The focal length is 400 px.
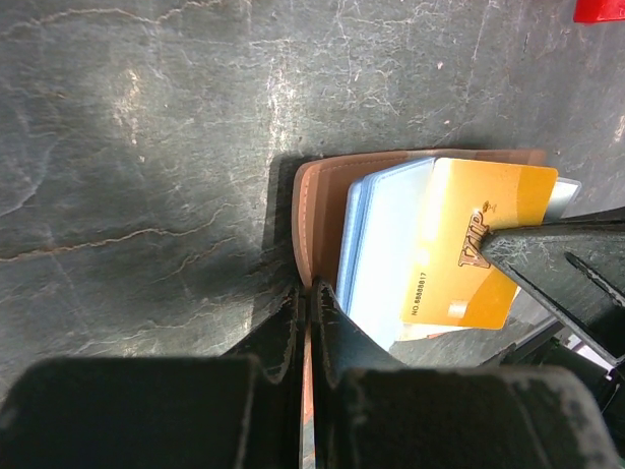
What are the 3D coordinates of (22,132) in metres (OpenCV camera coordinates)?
(-0.059, -0.021, 0.081)

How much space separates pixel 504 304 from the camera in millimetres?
195

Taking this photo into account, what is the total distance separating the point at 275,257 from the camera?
0.140 meters

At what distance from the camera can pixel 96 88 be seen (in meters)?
0.086

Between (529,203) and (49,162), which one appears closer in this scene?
(49,162)

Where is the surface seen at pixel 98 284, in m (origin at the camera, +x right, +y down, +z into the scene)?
(-0.056, 0.013, 0.103)

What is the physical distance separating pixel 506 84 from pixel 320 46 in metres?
0.118

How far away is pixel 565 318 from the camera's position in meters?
0.179

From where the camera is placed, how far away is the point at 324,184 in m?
0.135

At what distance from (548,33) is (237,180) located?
180mm

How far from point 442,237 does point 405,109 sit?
5.9 centimetres

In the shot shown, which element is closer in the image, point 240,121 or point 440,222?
point 240,121

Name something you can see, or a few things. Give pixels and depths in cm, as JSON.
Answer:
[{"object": "yellow credit card", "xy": [471, 238], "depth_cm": 17.9}, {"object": "card holder", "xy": [318, 211], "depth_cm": 13.7}, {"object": "desk", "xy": [136, 145], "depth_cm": 9.6}]

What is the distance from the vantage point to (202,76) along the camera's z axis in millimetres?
99

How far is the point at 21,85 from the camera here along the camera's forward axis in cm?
7.8

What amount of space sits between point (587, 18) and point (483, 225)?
89mm

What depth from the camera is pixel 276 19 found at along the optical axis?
0.345ft

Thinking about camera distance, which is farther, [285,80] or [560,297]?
[560,297]
